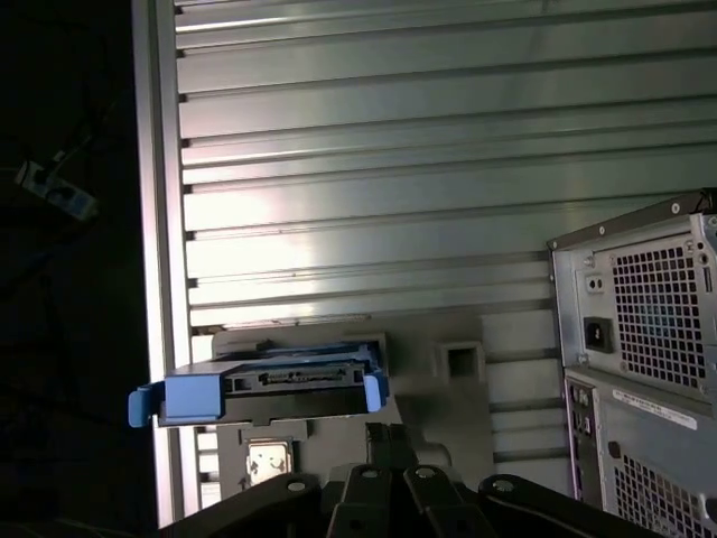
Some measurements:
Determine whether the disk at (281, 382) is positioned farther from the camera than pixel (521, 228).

No

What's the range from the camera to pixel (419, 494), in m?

It's about 0.098 metres away.

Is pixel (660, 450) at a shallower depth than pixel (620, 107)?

Yes

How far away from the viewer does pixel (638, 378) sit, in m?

That's 0.272 metres.

